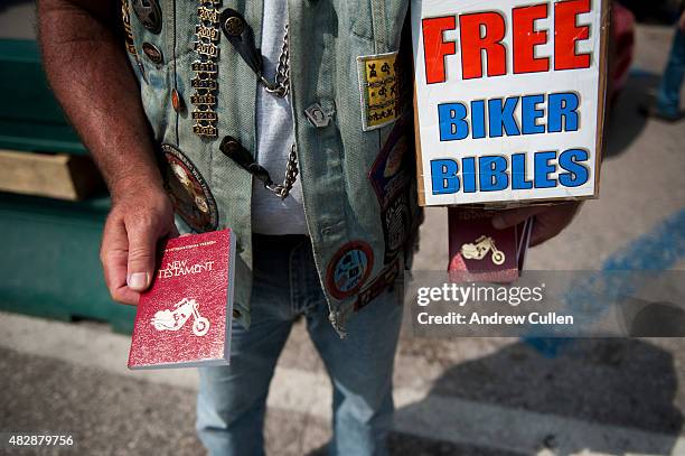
> Depth of the red new testament book seen at (187, 305) from the viewer?
1: 192.9 centimetres 2: 77.4 centimetres 3: 122.2 centimetres
2
> How much length does the red new testament book seen at (187, 305) have?
1: 7.1 centimetres 2: 10.0 centimetres 3: 14.0 centimetres
3
> Tell me how wide the red new testament book seen at (187, 305) is.
1: 8.5 centimetres 2: 5.8 centimetres
1
